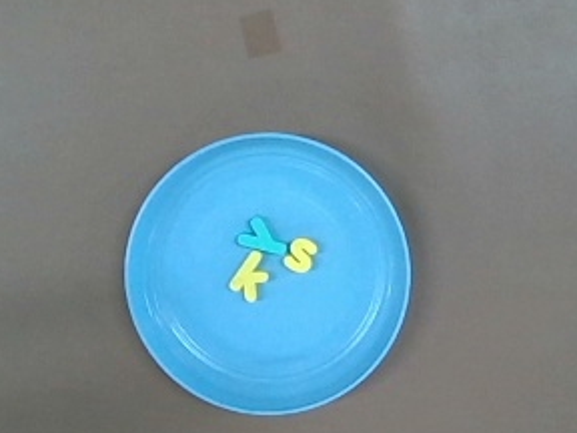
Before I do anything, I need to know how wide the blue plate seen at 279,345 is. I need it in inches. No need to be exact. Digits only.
8
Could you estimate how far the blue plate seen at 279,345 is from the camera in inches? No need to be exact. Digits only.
22
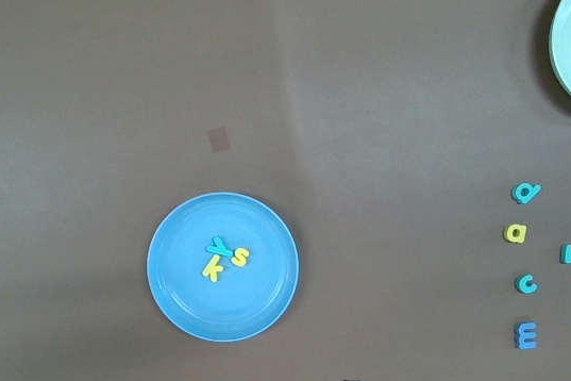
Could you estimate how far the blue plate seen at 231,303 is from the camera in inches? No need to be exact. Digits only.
22
